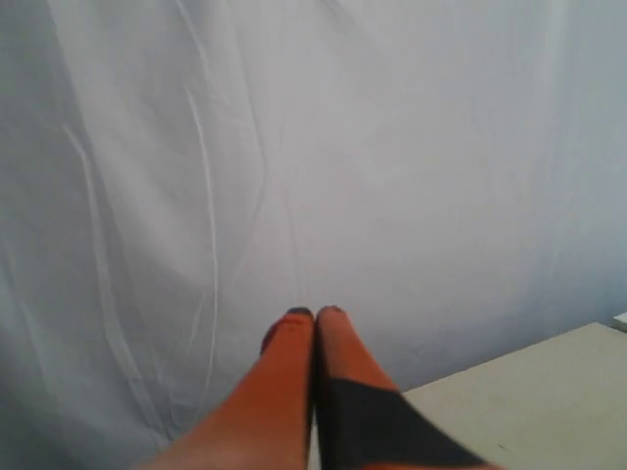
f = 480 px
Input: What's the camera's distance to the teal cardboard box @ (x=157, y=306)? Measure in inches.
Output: Teal cardboard box not found.
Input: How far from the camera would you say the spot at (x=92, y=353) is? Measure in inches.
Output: 28.1in.
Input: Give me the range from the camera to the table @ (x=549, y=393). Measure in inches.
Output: 29.5in.
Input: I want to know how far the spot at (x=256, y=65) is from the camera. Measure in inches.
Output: 29.1in.
